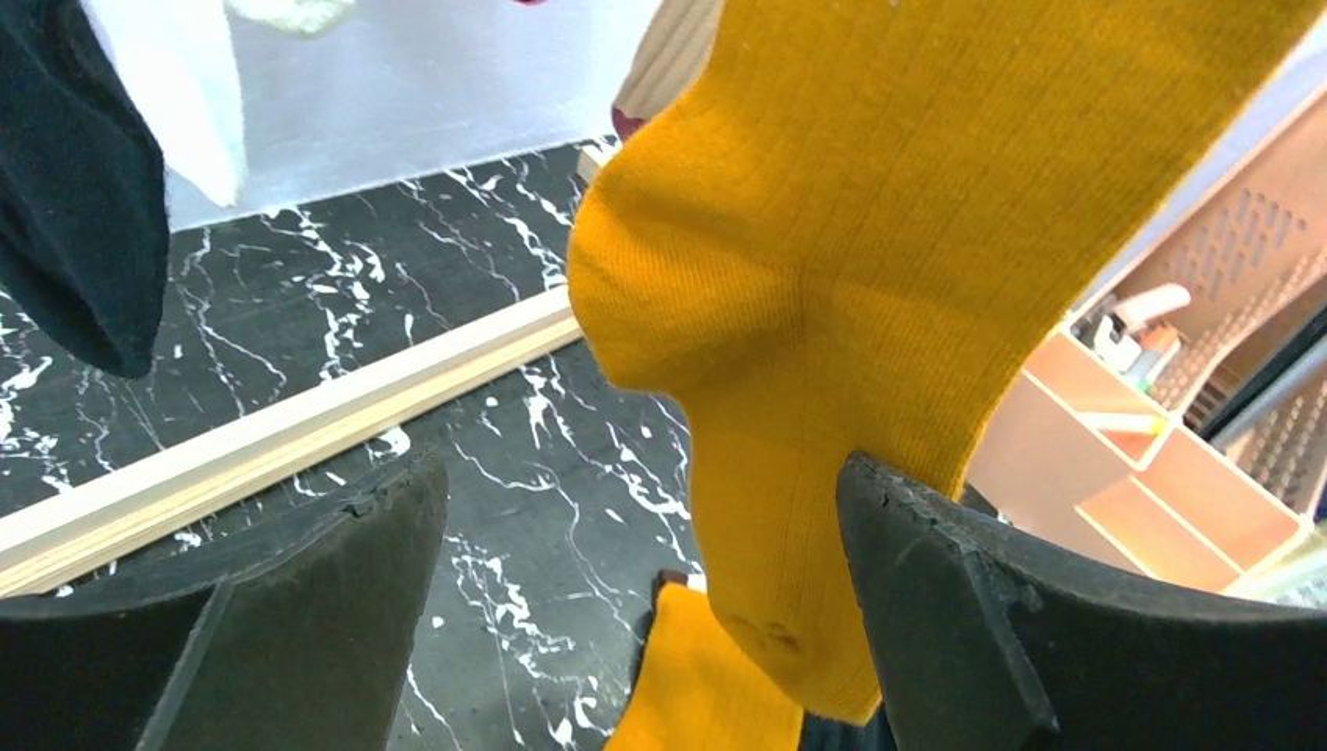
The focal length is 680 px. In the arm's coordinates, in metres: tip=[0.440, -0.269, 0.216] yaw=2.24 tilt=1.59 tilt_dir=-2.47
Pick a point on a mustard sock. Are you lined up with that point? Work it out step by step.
Mustard sock: pixel (850, 226)
Going straight down, the gripper lands at: (529, 708)
Offset right in the image ~ 0.018 m
Offset up in the image ~ 0.005 m
Image right, in the arm's axes = (cos(yaw), sin(yaw)) = (cos(2.24), sin(2.24)) = (-0.620, 0.784)
Image up, in the arm's axes = (-sin(yaw), cos(yaw)) = (-0.784, -0.620)
Move = offset right * image right + offset up * image up = 0.018 * (-0.620, 0.784) + 0.005 * (-0.784, -0.620) = (-0.015, 0.011) m
New position = tip + move = (0.440, -0.269) + (-0.015, 0.011) = (0.425, -0.258) m
Distance to move = sqrt((-0.015)**2 + 0.011**2) = 0.019 m
Lined up (within 0.02 m)? 0.019 < 0.02, so yes
